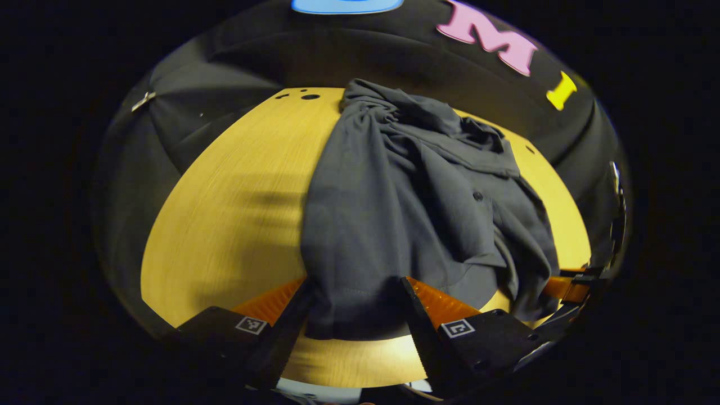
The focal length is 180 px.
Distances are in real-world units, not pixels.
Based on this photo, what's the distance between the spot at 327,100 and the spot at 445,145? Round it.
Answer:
32 cm
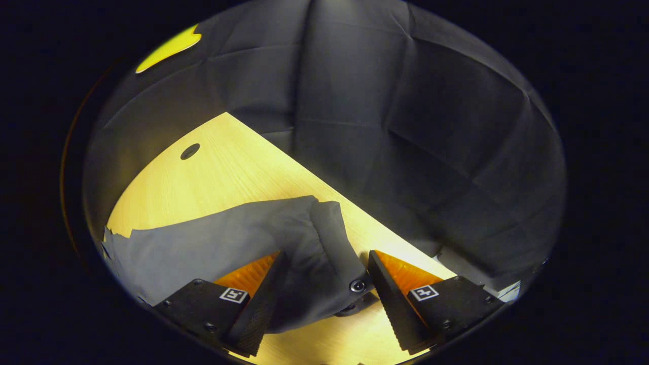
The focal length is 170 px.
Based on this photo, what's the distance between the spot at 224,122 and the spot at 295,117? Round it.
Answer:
29 cm
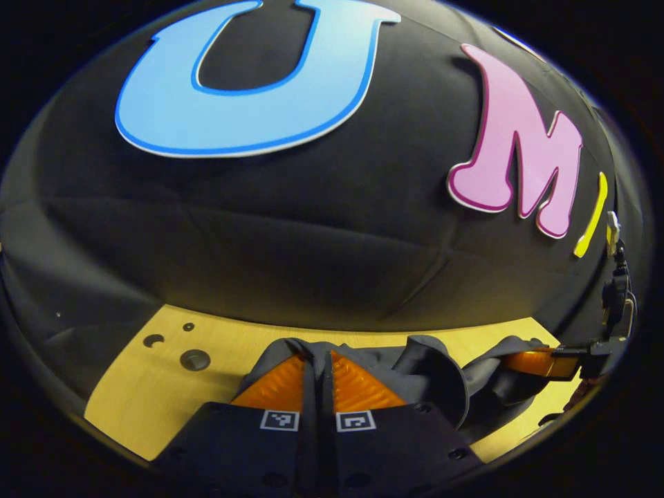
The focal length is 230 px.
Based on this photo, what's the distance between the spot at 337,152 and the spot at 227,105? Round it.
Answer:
12 cm
